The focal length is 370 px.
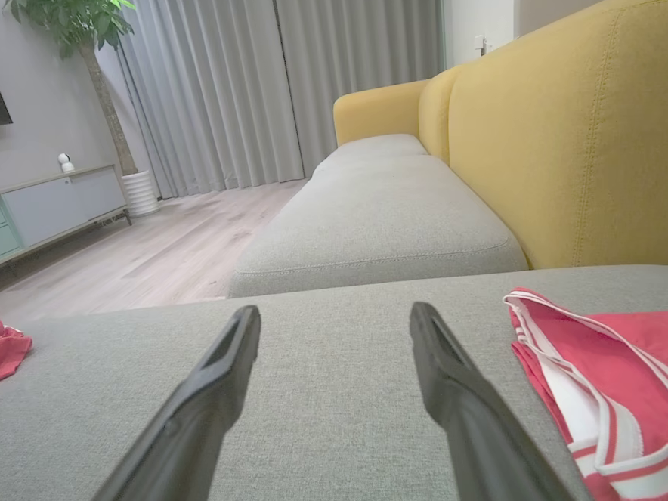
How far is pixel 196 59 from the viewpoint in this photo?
3.664 metres

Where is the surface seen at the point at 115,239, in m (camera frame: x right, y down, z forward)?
(-1.598, -0.081, 2.709)

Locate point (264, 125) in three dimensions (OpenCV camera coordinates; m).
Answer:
(-0.689, -1.238, 3.817)

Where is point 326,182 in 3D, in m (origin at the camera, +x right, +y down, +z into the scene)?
(-0.024, -0.220, 1.247)

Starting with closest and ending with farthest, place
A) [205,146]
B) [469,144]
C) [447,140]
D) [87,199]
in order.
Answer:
[469,144], [447,140], [87,199], [205,146]

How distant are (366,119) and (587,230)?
2.497m

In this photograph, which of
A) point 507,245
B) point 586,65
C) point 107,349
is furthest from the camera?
point 507,245

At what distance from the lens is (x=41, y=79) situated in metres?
2.824

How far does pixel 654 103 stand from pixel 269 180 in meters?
3.741

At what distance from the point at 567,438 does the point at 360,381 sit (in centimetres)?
13.8

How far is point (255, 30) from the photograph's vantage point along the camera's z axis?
11.619 feet

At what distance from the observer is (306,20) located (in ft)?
11.420

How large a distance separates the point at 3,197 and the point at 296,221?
2111mm

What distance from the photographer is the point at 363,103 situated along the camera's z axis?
2819mm

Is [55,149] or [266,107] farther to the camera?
[266,107]

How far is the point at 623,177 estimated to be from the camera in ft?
1.635

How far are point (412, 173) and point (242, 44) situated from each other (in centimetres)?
313.4

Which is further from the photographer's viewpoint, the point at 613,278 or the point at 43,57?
the point at 43,57

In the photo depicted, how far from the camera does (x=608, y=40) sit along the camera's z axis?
47.7cm

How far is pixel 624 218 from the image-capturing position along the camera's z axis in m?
0.512

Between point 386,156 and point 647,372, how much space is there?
1563 mm

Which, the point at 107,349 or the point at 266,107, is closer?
the point at 107,349

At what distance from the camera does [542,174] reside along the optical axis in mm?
613
